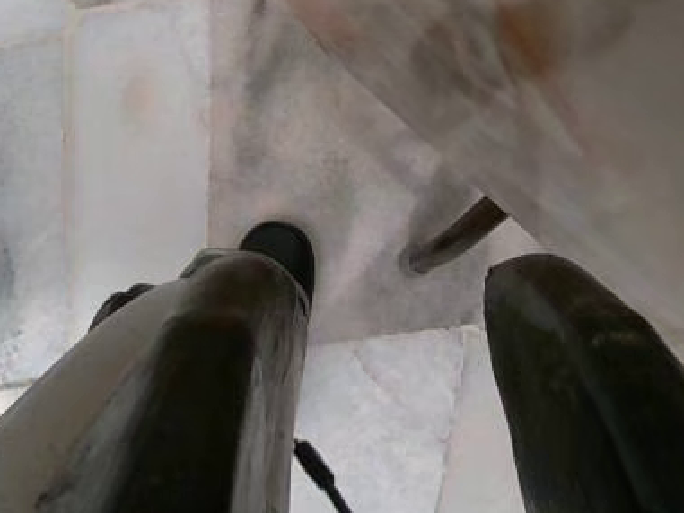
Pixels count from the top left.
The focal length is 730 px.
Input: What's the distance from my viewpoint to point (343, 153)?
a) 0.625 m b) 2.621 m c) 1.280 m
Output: a
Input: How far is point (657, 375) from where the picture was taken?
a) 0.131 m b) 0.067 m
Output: b
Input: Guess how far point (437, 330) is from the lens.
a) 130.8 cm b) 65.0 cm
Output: b
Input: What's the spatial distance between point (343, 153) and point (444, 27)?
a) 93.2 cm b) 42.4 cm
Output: b
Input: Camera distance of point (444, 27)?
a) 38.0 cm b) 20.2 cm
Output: b
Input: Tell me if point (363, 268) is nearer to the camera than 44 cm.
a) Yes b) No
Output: b
